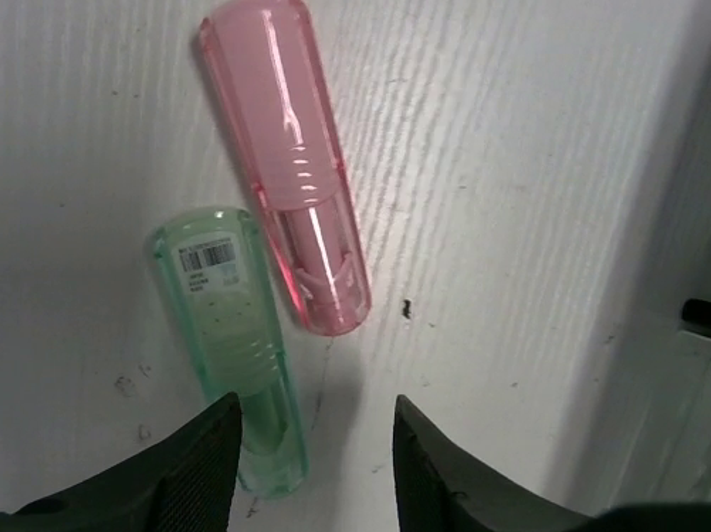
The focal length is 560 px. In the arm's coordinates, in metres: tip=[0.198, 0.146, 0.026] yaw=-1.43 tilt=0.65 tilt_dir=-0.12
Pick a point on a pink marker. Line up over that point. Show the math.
Pink marker: at (260, 53)
Spot straight below the gripper: (305, 386)
Offset right in the picture ≈ -0.012 m
Offset up in the picture ≈ 0.089 m
Picture right, in the arm's axes = (cos(yaw), sin(yaw)) = (cos(-1.43), sin(-1.43)) = (0.140, -0.990)
Picture up, in the arm's axes = (-sin(yaw), cos(yaw)) = (0.990, 0.140)
Move = offset right * picture right + offset up * picture up = -0.012 * (0.140, -0.990) + 0.089 * (0.990, 0.140) = (0.086, 0.024) m
Target = tip + move = (0.198, 0.146) + (0.086, 0.024) = (0.284, 0.170) m
Distance to move = sqrt(0.086^2 + 0.024^2) = 0.089 m
Lined up before the move (within 0.02 m)? 0.089 >= 0.02, so no
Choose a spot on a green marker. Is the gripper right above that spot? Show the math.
Green marker: at (210, 256)
Spot straight below the gripper: (305, 386)
Offset right in the picture ≈ -0.026 m
Offset up in the picture ≈ 0.041 m
Picture right, in the arm's axes = (cos(yaw), sin(yaw)) = (cos(-1.43), sin(-1.43)) = (0.140, -0.990)
Picture up, in the arm's axes = (-sin(yaw), cos(yaw)) = (0.990, 0.140)
Move = offset right * picture right + offset up * picture up = -0.026 * (0.140, -0.990) + 0.041 * (0.990, 0.140) = (0.037, 0.031) m
Target = tip + move = (0.198, 0.146) + (0.037, 0.031) = (0.235, 0.177) m
Distance to move = sqrt(0.037^2 + 0.031^2) = 0.048 m
Lined up (within 0.02 m)? 0.048 >= 0.02, so no
